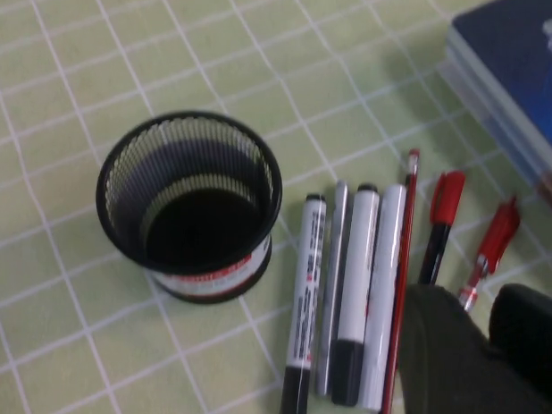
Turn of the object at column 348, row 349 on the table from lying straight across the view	81 degrees
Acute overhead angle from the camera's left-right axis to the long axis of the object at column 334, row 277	82 degrees
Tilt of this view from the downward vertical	23 degrees
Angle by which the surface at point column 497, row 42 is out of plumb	82 degrees
